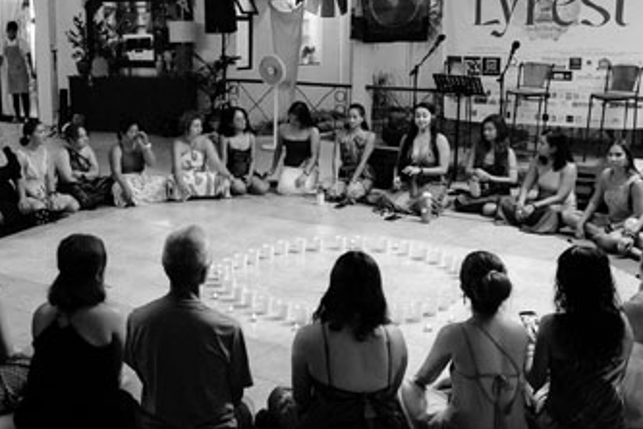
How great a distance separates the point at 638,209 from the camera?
6.34 metres

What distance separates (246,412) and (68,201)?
4.29 m

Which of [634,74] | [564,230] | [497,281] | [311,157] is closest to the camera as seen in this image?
[497,281]

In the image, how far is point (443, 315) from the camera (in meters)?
4.83

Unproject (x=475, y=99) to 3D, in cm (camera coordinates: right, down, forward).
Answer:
(192, -145, 1062)

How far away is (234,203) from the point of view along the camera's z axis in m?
7.54

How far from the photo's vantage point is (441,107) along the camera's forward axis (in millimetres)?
10926

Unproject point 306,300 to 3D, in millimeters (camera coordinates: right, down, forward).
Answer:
(-98, 512, 5002)

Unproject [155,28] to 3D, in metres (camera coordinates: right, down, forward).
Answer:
(-2.59, -2.92, 12.64)

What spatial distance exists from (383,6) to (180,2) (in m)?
3.24

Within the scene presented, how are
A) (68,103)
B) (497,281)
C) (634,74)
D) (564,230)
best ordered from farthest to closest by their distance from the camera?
(68,103), (634,74), (564,230), (497,281)

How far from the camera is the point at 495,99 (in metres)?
10.5

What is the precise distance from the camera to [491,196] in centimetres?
735

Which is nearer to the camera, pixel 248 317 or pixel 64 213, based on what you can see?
pixel 248 317

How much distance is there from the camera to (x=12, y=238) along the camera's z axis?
6.15 metres

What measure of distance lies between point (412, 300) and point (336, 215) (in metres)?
2.31

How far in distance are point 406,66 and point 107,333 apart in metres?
10.9

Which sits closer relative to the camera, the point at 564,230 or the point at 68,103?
the point at 564,230

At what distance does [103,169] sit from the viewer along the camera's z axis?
9501 millimetres

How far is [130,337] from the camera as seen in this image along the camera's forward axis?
2.82 metres

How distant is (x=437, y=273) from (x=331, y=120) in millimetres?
7100

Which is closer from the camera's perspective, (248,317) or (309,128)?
(248,317)

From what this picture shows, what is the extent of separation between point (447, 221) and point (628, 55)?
3869mm
